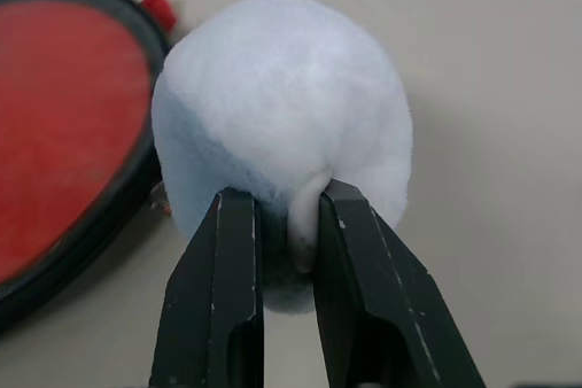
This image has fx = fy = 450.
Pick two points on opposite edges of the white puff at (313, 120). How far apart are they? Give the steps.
Real size ≈ 6.0 cm
Endpoints: (158, 155), (407, 99)
Size in pixels = √((407 - 158)² + (155 - 99)²) = 255 px
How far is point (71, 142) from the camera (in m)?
0.193
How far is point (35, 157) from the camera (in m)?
0.191
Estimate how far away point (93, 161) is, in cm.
18.6
